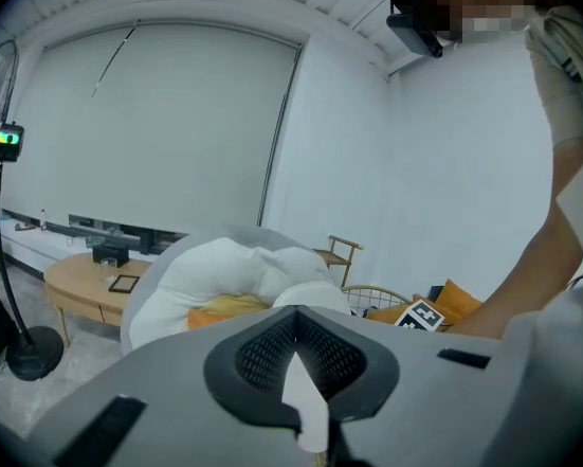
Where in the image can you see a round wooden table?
(75,276)

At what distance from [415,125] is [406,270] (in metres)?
1.32

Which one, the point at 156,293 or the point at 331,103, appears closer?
the point at 156,293

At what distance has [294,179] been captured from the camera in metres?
1.10

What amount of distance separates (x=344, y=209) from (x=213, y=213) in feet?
3.40

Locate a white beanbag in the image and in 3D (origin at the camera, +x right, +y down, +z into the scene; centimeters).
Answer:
[223,276], at (-20.3, 13.2, 45.3)

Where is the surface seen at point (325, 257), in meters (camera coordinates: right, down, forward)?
(0.225, 0.164, 1.046)

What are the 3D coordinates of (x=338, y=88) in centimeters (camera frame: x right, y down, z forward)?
(40.5, -126.1, 105.3)

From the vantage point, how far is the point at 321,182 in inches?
45.94

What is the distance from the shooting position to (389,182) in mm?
1331

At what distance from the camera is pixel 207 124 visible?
970 millimetres

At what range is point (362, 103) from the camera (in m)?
1.15

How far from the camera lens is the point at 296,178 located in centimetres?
110.2

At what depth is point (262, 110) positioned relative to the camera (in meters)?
1.07

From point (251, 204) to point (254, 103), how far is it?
33.03 inches

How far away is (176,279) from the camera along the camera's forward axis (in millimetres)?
401

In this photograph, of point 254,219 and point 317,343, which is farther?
point 254,219

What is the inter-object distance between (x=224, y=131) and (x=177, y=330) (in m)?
1.25

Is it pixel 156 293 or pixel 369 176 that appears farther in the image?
pixel 369 176
